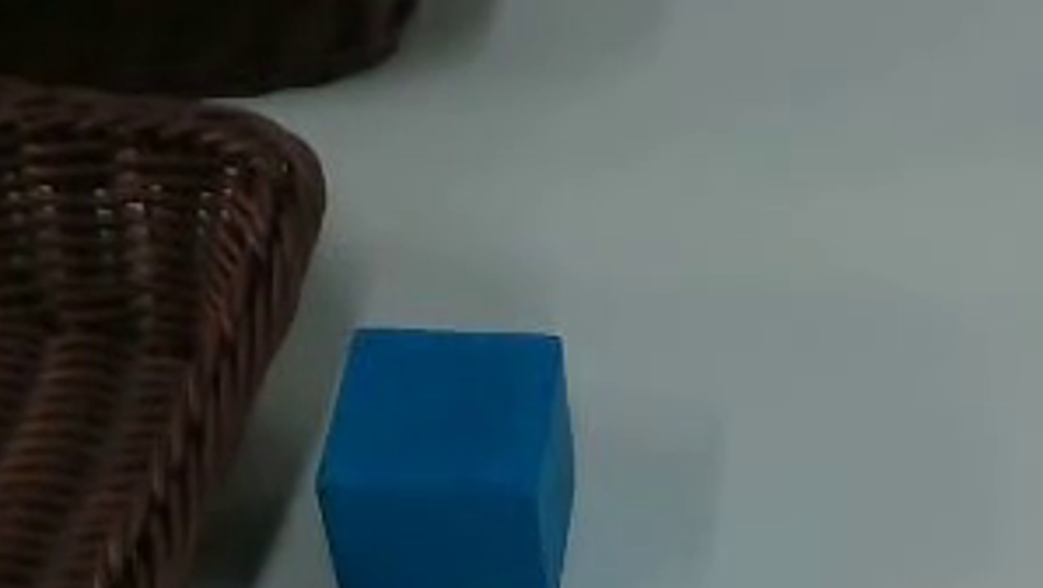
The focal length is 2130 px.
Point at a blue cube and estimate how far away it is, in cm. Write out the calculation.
Location: (449, 474)
Opposite edges: (316, 474), (571, 484)
Apparent size = sqrt((571 - 316)^2 + (484 - 474)^2) = 255 px
True size: about 5.9 cm
Distance from the camera = focal length * true size / apparent size = 2130 * 5.9 / 255 = 49.3 cm
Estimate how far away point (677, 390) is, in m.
0.543
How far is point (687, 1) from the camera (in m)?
0.647
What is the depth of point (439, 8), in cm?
65.0
